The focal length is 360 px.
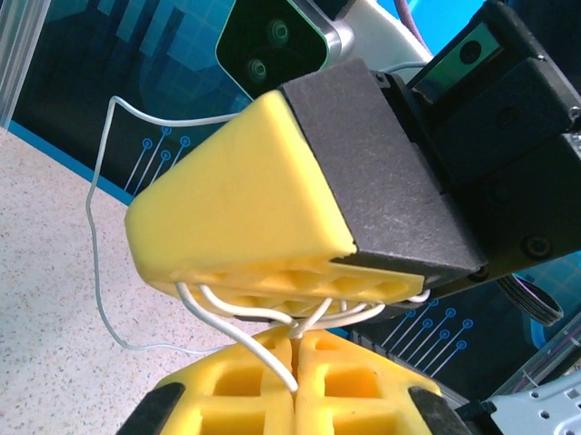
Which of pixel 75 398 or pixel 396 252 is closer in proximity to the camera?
pixel 396 252

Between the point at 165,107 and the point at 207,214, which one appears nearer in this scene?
the point at 207,214

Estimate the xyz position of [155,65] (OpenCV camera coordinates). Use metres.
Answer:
(-0.216, -0.242, 0.560)

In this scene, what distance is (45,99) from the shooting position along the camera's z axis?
1.961ft

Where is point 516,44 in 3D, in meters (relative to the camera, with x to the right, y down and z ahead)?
(0.056, -0.043, 0.086)

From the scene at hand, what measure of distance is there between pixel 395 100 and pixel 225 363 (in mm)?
83

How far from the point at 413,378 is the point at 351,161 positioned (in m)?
0.043

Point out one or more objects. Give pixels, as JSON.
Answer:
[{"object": "pale cables", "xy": [272, 360]}]

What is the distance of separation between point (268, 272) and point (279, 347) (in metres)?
0.025

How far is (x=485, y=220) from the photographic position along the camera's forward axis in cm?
8.9

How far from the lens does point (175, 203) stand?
64 millimetres

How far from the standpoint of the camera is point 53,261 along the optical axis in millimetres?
388

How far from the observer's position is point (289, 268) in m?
0.061

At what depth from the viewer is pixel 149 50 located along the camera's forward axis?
1.819 feet

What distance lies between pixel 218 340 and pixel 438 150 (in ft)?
1.289

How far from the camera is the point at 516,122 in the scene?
8.2 centimetres

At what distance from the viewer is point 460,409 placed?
1.032ft

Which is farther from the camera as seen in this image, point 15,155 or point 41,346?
point 15,155
